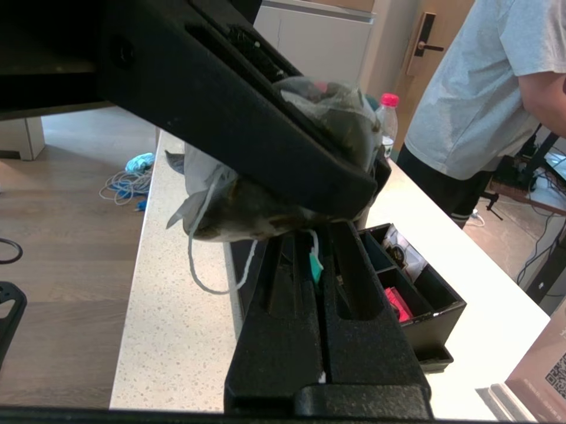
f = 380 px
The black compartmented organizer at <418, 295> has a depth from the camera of 44 centimetres.
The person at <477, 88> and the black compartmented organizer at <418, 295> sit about 86 centimetres from each other.
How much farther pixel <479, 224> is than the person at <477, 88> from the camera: 148 centimetres.
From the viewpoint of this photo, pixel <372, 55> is 234 centimetres away.
